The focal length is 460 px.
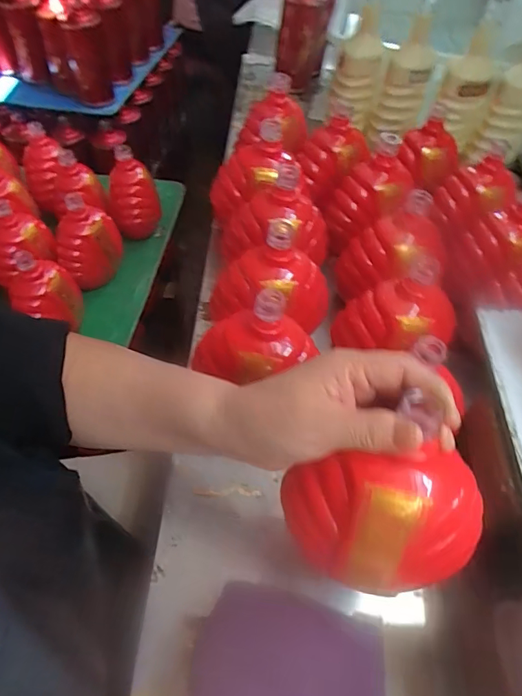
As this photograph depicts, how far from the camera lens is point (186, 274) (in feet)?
4.778

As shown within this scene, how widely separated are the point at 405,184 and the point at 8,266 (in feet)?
1.977

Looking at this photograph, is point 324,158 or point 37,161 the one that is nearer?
point 324,158

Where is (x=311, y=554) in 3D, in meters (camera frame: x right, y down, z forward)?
(0.035, 0.145, 0.323)

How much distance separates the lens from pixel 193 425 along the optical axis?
318 millimetres

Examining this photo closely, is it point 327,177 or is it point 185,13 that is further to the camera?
point 185,13

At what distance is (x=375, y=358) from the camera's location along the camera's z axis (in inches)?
11.21

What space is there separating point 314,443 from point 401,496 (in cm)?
5.9

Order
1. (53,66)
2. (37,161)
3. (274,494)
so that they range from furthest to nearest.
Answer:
(53,66), (37,161), (274,494)

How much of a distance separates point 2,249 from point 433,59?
29.31 inches

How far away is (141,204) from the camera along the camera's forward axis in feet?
2.743

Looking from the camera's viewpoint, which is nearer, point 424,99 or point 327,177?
point 327,177

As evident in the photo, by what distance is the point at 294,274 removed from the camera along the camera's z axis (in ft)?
1.624

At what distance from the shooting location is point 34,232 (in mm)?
757

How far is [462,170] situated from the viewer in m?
0.646

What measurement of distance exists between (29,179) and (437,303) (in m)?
0.782

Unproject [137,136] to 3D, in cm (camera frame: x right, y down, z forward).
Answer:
(-32.4, -55.4, 120.3)

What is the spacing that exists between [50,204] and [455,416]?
0.872 meters

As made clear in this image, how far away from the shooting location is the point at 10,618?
0.769ft

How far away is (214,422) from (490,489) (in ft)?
0.850

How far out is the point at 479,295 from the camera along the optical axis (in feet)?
1.873

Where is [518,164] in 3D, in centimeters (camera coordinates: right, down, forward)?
(47.7, -33.9, 85.1)

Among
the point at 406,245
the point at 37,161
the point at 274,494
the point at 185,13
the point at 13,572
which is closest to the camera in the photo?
the point at 13,572
